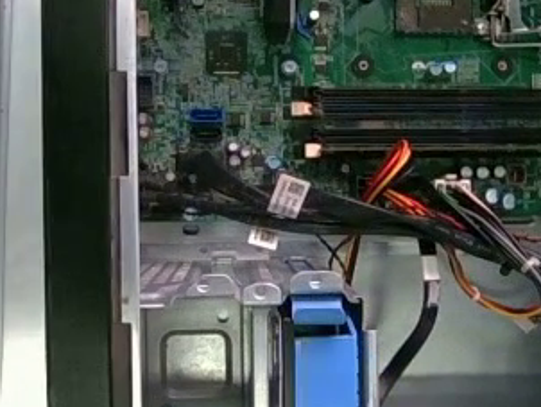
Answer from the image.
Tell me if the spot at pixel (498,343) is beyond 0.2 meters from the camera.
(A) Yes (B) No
A
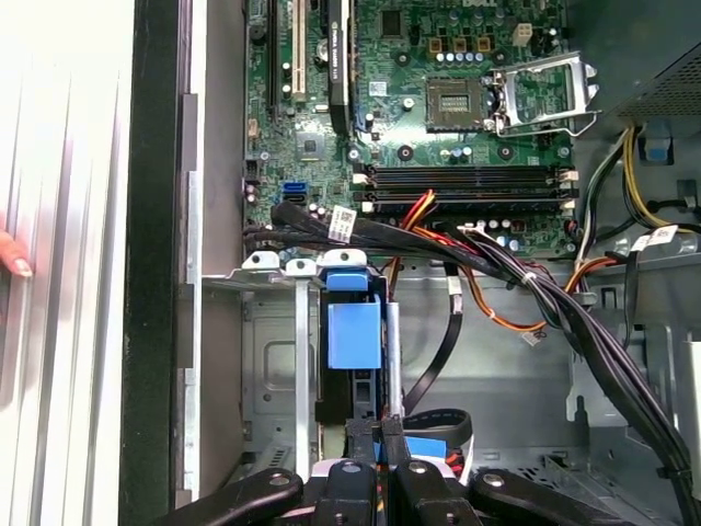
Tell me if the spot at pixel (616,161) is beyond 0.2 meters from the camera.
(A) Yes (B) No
A
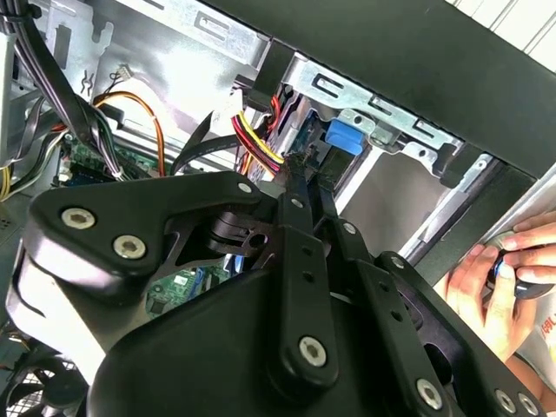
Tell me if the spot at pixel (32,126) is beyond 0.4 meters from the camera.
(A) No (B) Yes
A
